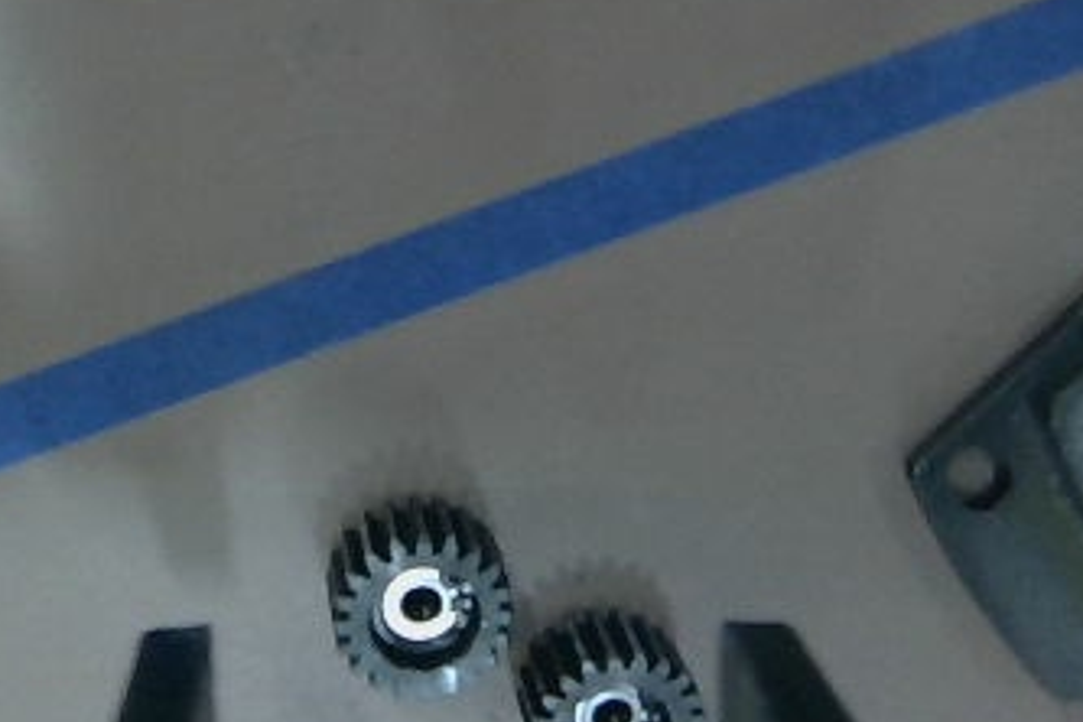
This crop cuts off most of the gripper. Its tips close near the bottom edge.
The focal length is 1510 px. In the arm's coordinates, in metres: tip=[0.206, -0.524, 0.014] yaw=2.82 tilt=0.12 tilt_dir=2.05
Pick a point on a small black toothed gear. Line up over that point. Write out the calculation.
Small black toothed gear: pixel (421, 590)
Where the gripper would land: (436, 610)
Offset right in the image ≈ -0.002 m
Offset up in the image ≈ 0.003 m
Image right, in the arm's axes = (cos(yaw), sin(yaw)) = (cos(2.82), sin(2.82)) = (-0.949, 0.316)
Image up, in the arm's axes = (-sin(yaw), cos(yaw)) = (-0.316, -0.949)
Move = offset right × image right + offset up × image up = -0.002 × (-0.949, 0.316) + 0.003 × (-0.316, -0.949) = (0.001, -0.003) m
New position = tip + move = (0.206, -0.524) + (0.001, -0.003) = (0.207, -0.527) m
Distance to move = √(0.001² + (-0.003)²) = 0.003 m
Lined up before the move (within 0.02 m)? 0.003 < 0.02, so yes
